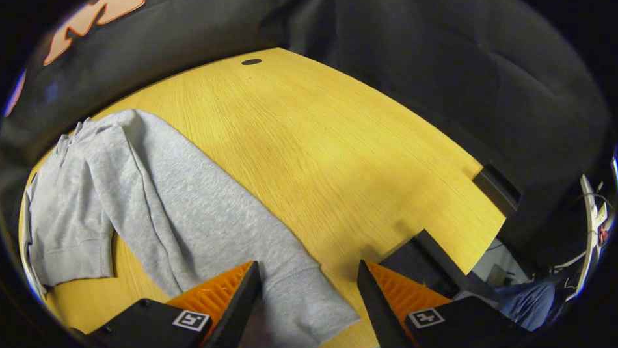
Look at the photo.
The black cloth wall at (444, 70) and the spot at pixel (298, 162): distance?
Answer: The Euclidean distance from the black cloth wall at (444, 70) to the spot at pixel (298, 162) measures 636 mm.
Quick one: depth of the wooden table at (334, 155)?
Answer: The distance between the lens and the wooden table at (334, 155) is 235 mm.
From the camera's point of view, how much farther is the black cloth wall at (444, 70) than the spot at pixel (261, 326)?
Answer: Taking the spot at pixel (261, 326) as the reference, the black cloth wall at (444, 70) is farther away by 379 mm.
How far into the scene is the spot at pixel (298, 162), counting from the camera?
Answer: The depth of the spot at pixel (298, 162) is 225 mm.
